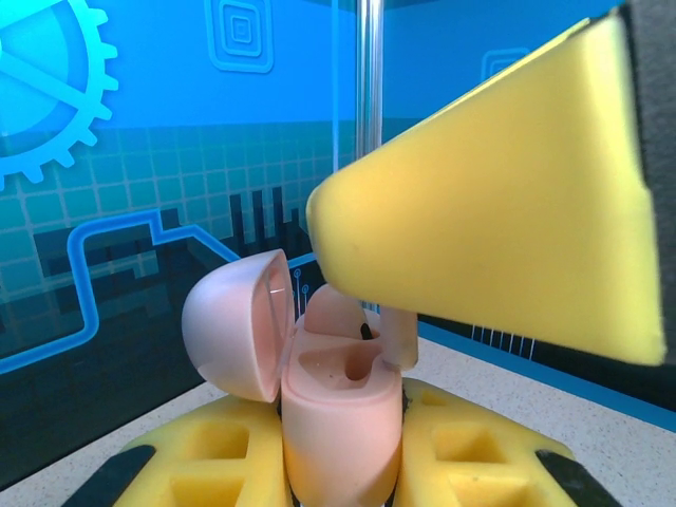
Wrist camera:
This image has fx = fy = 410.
| camera-to-pale pink charging case at pixel 338,424 distance | 5.8 centimeters |
| camera range to the spot at 340,334 | 8.3 centimeters |
| the spot at 156,345 distance from lens | 59.9 centimeters |
| the spot at 649,428 → the pale pink charging case at pixel 338,424 length | 69.8 centimeters |
| farther from lens, the spot at 151,418 or the spot at 358,357 | the spot at 151,418 |
| the spot at 263,33 distance from viewpoint | 63.1 centimeters |
